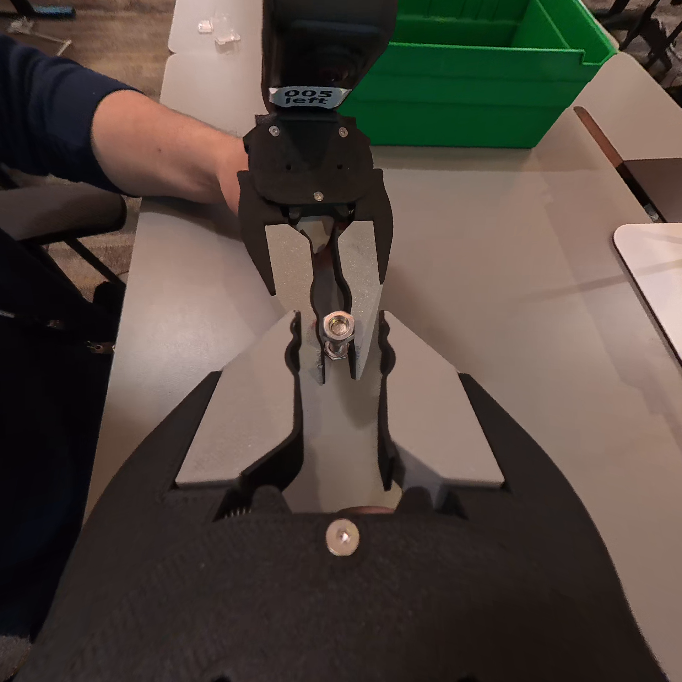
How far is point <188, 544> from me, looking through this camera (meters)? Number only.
0.049
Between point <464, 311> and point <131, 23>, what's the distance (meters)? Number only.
2.996
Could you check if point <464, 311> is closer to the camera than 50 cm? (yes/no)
Yes.
